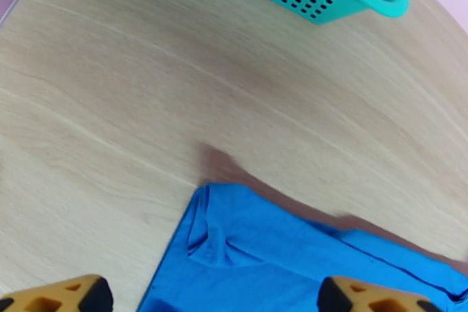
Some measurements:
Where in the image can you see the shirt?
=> (263, 281)
